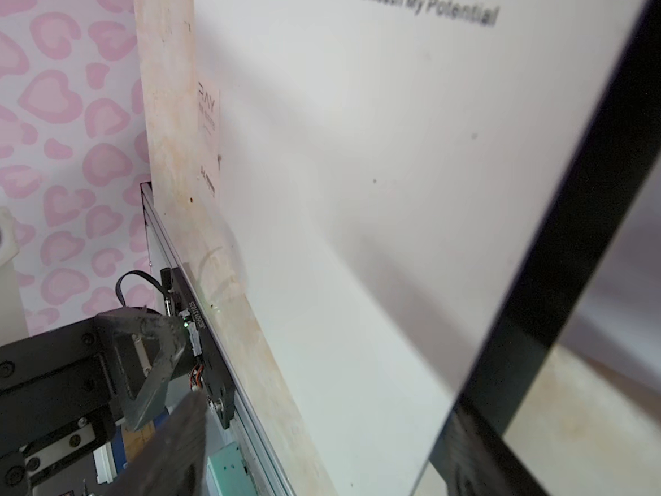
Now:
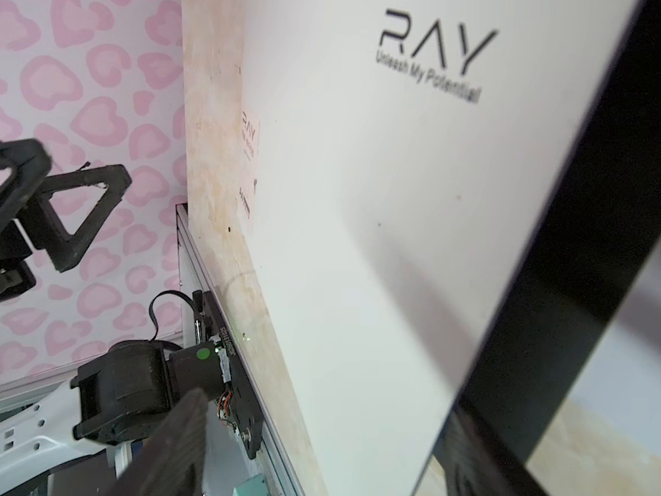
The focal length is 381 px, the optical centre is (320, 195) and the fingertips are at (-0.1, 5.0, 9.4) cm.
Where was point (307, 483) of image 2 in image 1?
[278, 444]
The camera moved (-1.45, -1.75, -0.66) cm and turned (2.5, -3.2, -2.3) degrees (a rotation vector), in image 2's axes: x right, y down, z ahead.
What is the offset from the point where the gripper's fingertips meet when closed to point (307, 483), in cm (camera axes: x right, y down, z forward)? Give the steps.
Match in image 1: (278, 444)
Lens distortion: small
With the camera's turn undone = (278, 444) rotated by (-2.5, 3.2, 2.3) degrees = (288, 465)
Parallax in x = 288 - 307 = -19 px
Pixels from centre = 288 - 320 = -32 px
Depth = (focal length * move right - pixels from centre * move ahead) / parallax = (381 * (-1.45) - (-32) * (-0.66)) / (-19) = (-552.45 - 21.12) / (-19) = -573.57 / (-19) = 30.2 cm
Right of the camera ≈ -1.1 cm
Down from the camera ≈ 21.5 cm
From the fingertips = (right, down, depth) - fingertips = (-1.1, 21.5, 30.2) - (-0.1, 5.0, 9.4) = (-1.0, 16.5, 20.8) cm
Between the fingers? no
